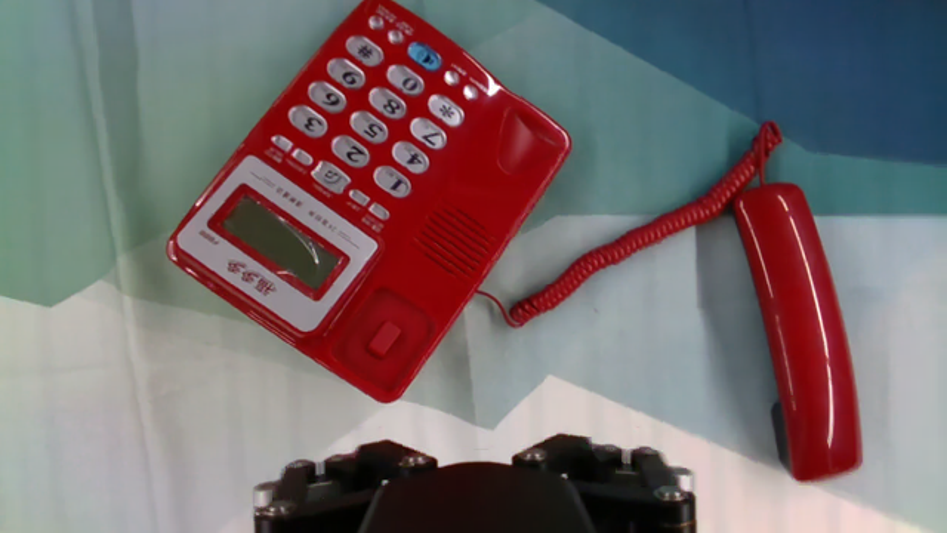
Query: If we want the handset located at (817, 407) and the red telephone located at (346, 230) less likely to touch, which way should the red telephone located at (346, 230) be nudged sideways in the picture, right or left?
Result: left
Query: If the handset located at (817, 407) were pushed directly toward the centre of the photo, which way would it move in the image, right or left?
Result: left
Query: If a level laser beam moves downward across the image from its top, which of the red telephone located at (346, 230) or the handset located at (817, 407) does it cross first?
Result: the red telephone
